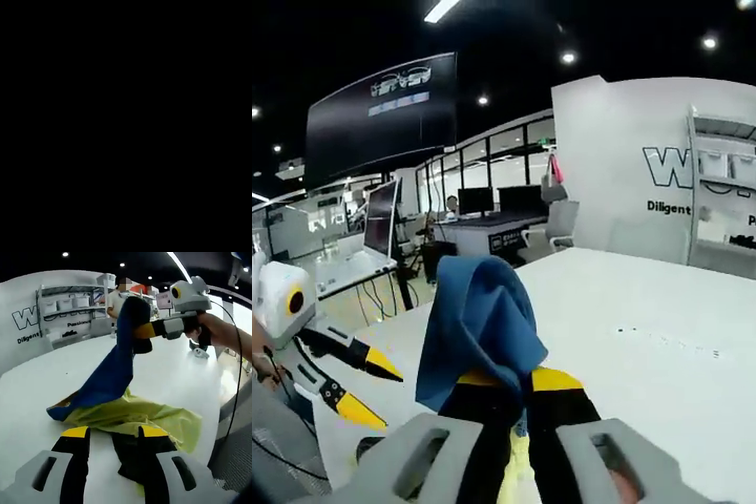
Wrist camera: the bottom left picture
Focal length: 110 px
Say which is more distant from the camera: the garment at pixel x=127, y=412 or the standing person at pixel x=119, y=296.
the standing person
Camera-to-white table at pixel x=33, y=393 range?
~31.9 cm
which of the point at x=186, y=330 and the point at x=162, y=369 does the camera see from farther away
the point at x=162, y=369
